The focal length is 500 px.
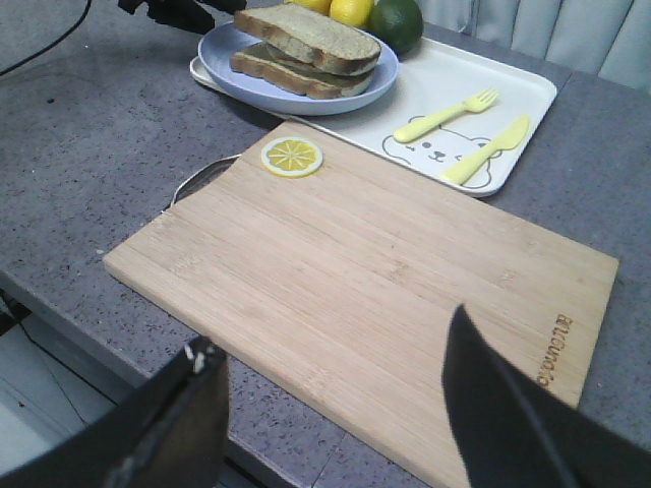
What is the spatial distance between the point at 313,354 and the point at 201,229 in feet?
0.464

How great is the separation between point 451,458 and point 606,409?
0.405ft

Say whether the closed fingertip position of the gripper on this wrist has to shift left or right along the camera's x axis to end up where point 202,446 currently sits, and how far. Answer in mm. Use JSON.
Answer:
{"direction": "left", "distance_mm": 26}

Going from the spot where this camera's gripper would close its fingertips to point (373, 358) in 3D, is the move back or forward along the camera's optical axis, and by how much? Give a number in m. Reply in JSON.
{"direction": "forward", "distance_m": 0.213}

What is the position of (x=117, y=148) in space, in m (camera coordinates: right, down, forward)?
(-0.198, -0.081, 0.487)

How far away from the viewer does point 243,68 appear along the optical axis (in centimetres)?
56.3

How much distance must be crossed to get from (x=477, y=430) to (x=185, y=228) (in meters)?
0.337

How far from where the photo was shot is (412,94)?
1.951ft

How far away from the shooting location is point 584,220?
18.38 inches

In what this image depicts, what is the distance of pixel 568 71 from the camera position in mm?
671

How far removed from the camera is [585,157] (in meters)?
0.538

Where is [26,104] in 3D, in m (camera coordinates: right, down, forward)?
(-0.308, -0.134, 0.527)

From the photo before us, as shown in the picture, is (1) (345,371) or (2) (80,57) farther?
(2) (80,57)

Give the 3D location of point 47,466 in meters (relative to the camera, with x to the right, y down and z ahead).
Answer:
(-0.036, 0.031, 0.067)

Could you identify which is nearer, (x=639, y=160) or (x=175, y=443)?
(x=175, y=443)

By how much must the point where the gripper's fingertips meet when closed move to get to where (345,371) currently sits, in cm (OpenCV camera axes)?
(1.2, 5.7, 20.5)

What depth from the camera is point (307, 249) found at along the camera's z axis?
0.392 m

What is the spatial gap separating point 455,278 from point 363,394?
0.403 feet

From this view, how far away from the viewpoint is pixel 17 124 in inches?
19.73

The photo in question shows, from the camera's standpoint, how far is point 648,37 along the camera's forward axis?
0.614 metres

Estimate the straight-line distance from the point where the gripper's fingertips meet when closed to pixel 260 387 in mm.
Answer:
227

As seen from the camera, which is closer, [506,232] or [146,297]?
[146,297]

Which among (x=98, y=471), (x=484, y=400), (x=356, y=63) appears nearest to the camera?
(x=98, y=471)

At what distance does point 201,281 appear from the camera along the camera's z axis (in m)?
0.364

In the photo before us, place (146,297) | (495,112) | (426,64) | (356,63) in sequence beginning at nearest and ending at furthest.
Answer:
(146,297) → (356,63) → (495,112) → (426,64)

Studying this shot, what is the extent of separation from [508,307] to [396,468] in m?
0.142

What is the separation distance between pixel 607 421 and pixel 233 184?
13.00 inches
